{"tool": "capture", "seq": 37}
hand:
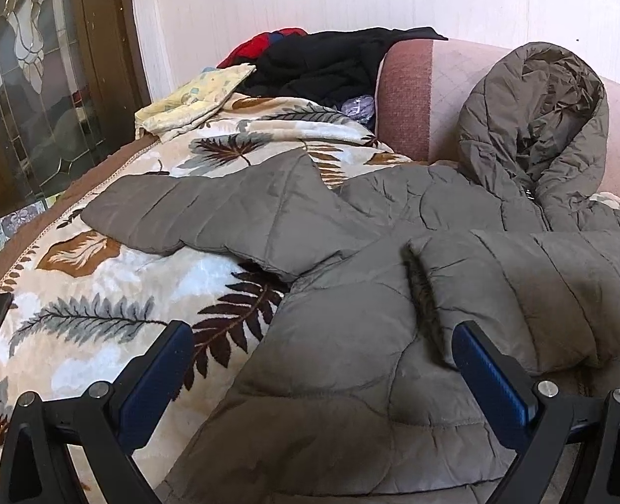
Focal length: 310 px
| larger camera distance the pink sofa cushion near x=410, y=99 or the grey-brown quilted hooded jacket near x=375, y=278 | pink sofa cushion |
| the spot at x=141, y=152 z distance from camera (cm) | 55.2 |
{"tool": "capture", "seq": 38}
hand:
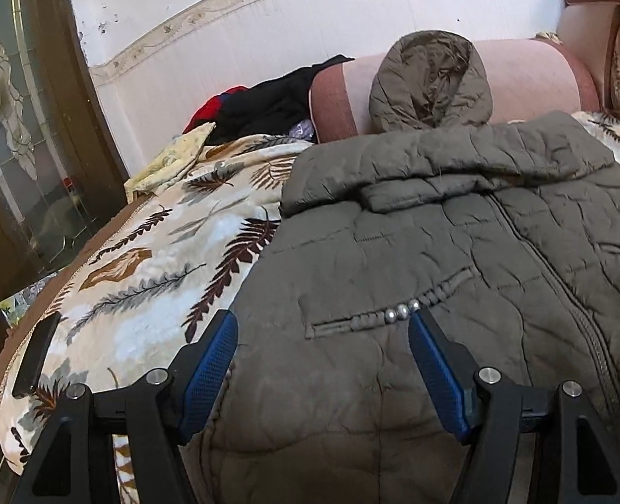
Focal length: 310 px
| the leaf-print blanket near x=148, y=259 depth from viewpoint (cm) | 44.0 |
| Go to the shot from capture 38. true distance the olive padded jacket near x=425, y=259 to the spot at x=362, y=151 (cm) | 19.9 |
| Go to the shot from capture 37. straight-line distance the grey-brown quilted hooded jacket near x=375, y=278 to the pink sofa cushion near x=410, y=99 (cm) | 38.5 |
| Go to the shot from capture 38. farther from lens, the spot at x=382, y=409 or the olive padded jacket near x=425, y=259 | olive padded jacket near x=425, y=259 |
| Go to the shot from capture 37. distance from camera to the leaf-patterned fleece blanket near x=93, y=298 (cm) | 27.8 |
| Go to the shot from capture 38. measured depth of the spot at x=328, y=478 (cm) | 12.0 |
